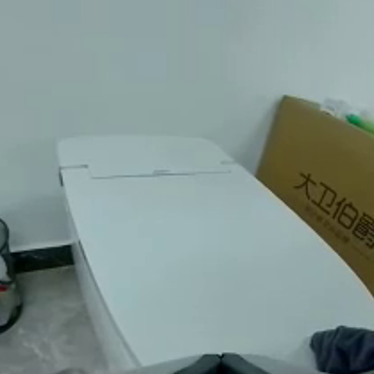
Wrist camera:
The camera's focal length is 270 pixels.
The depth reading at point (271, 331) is 10.2 inches.
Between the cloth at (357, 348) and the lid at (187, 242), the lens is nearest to the cloth.
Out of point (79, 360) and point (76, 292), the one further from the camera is point (76, 292).
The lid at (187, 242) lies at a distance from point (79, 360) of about 21.0 inches.
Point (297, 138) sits 33.9 inches from the camera.
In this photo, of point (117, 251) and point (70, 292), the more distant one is point (70, 292).
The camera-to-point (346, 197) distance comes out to 27.1 inches.
